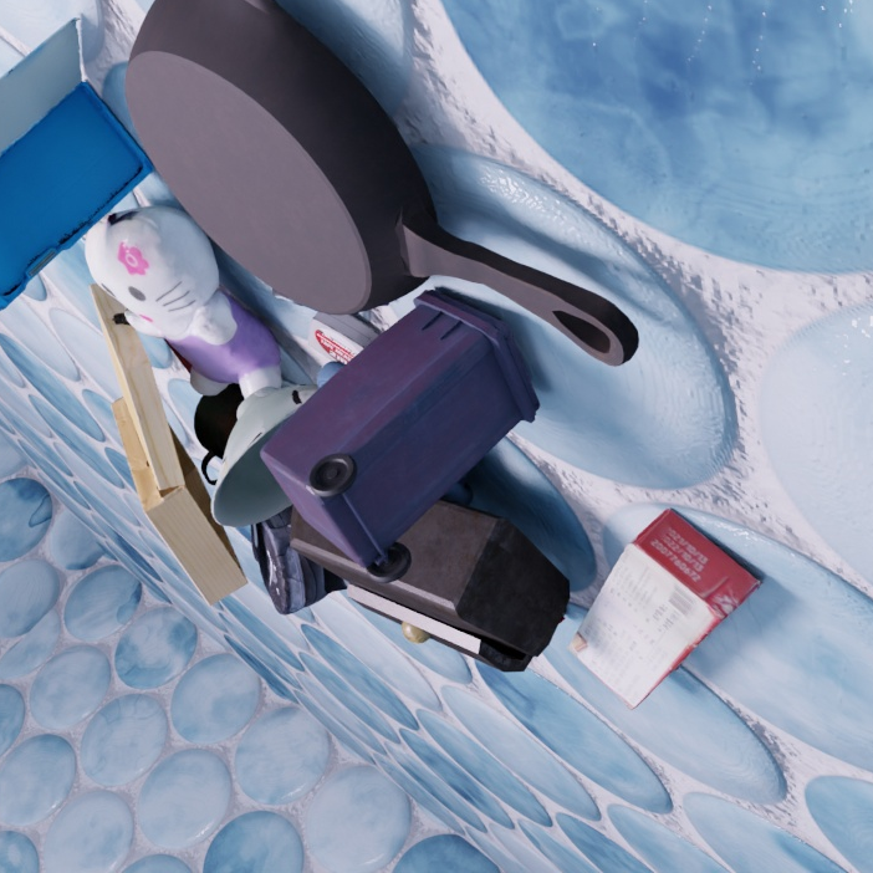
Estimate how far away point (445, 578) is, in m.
0.877
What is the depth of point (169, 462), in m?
1.067
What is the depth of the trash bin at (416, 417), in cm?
71.0
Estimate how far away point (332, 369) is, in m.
0.840
